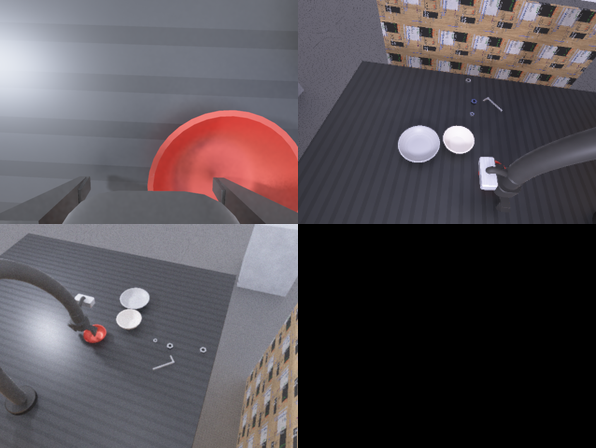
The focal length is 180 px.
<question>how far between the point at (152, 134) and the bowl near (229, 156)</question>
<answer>4.9 centimetres.</answer>
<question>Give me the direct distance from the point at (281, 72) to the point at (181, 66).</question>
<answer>6.0 centimetres.</answer>
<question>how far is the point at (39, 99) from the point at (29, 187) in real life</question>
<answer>5.9 centimetres.</answer>
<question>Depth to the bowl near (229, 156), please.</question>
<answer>11.3 centimetres.</answer>
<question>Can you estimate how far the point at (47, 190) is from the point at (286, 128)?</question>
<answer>16.0 centimetres.</answer>
